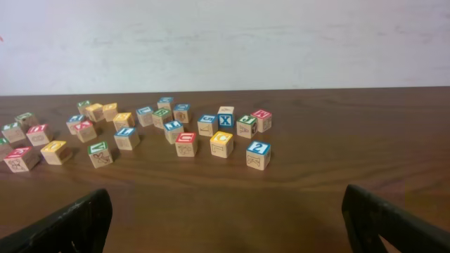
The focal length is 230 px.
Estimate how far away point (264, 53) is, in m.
0.565
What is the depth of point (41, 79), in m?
0.672
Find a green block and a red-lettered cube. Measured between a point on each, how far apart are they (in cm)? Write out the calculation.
Green block: at (99, 147), depth ≈ 37.7 cm
Red-lettered cube: at (186, 139), depth ≈ 37.8 cm
Offset across the image ≈ 14.6 cm
Depth offset = 37.8 − 37.7 = 0.1 cm
Straight-line distance = √(offset across the image² + depth offset²) = √(14.6² + 0.1²) = 14.6 cm
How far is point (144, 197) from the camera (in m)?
0.319
